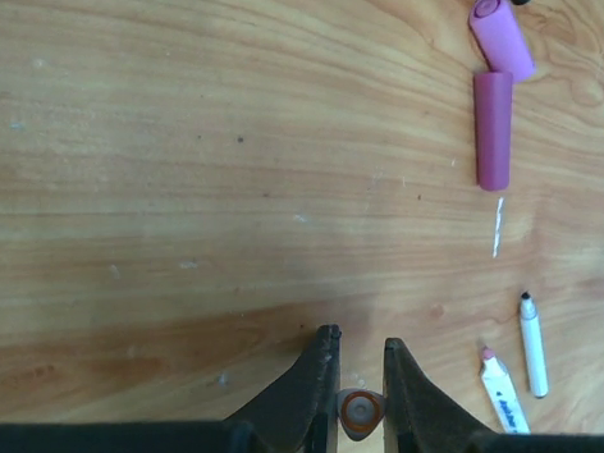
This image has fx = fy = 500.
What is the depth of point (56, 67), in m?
0.08
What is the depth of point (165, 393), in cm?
11.7
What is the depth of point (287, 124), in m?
0.12
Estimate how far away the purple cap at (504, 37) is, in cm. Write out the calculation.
Actual span: about 1.3 cm
Opposite edges: (480, 47), (520, 31)
Span in the image = sqrt((520 - 480)^2 + (47 - 31)^2) = 43 px
Distance = focal length * actual span / span in the image = 500 * 1.3 / 43 = 15.1 cm
